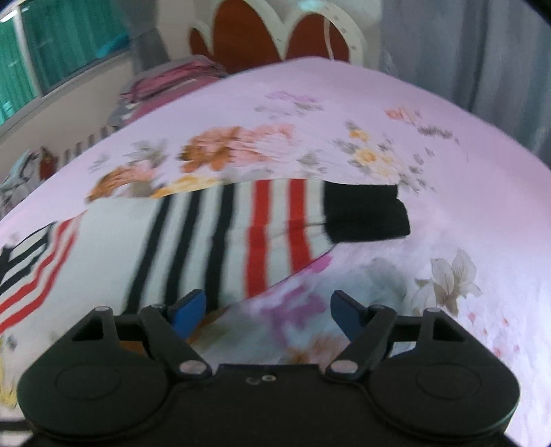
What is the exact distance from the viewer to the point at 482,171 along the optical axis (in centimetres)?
21.7

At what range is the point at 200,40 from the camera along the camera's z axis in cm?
117.4

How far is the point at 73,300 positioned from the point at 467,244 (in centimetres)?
36.1

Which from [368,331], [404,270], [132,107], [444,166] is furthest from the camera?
[132,107]

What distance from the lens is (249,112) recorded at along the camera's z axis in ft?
1.17

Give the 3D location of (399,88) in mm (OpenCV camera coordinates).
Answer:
(241, -275, 374)

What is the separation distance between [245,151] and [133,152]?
20.0cm

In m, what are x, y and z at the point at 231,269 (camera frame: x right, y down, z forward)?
(-0.031, 0.027, 0.193)

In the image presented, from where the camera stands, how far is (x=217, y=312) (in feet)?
0.57

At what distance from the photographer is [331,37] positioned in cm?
59.6

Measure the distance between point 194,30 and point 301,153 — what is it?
1.60m

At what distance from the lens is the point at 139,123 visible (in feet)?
1.40

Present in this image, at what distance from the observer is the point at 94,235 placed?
0.785 ft

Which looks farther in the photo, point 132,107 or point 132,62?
point 132,62

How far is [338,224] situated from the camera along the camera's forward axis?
0.664 ft

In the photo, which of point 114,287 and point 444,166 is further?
point 444,166

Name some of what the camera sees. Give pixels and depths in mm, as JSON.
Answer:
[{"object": "sheet", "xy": [379, 102], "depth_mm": 335}, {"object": "black cuff", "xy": [365, 213], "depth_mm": 202}]

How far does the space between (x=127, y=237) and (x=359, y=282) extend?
218 mm
